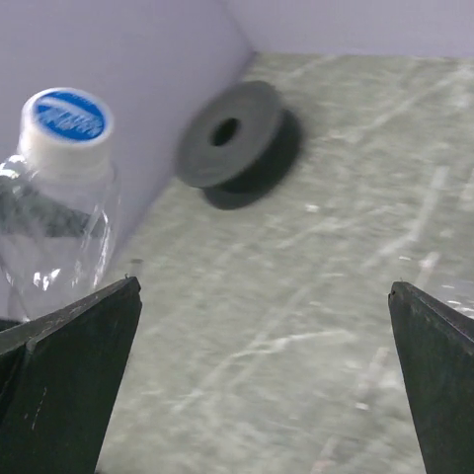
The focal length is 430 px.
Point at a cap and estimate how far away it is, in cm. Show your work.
Location: (66, 118)
Edge pixels: (62, 179), (69, 88)
Size in pixels = √((69 - 62)² + (179 - 88)²) = 91 px
Actual size ≈ 3.4 cm
Distance from the camera = focal length × actual size / size in pixels = 430 × 3.4 / 91 = 16.1 cm
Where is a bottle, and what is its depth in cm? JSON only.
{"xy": [51, 190], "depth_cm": 17.1}
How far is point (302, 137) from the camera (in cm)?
65.2
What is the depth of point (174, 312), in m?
0.616
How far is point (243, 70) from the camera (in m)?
0.854
